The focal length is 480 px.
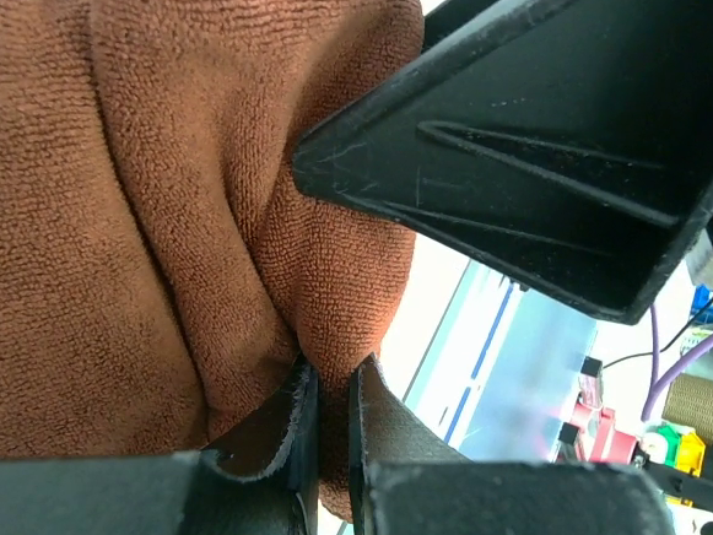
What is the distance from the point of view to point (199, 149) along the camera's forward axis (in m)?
0.097

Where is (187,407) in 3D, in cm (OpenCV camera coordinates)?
(-4.3, 3.5, 12.1)

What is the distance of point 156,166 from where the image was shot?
0.310 ft

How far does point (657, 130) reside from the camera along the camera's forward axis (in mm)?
78

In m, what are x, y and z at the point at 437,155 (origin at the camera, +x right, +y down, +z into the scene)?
(0.016, -0.022, 0.095)

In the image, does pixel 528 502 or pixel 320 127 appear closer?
pixel 528 502

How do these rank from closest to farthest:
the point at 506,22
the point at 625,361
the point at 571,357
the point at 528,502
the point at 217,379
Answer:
1. the point at 528,502
2. the point at 506,22
3. the point at 217,379
4. the point at 571,357
5. the point at 625,361

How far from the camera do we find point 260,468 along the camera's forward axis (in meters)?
0.065

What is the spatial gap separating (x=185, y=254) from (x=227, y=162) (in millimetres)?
22

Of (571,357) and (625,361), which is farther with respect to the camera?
(625,361)

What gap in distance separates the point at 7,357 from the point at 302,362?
0.062m

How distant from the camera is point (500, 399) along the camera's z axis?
0.415 m

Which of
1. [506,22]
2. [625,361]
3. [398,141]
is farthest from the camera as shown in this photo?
[625,361]

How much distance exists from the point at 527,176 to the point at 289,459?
0.215ft

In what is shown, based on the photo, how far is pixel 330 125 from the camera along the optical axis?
0.099 metres

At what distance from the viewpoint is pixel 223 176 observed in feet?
0.344

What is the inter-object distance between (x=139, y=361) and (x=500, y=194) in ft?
0.282

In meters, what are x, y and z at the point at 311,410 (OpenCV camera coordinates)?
(-0.009, 0.028, 0.094)

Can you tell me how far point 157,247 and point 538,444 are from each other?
0.634 m

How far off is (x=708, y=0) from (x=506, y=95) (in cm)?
2.9

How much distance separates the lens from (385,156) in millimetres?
99

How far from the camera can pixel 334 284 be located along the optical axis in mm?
112

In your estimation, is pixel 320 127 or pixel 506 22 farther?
pixel 320 127
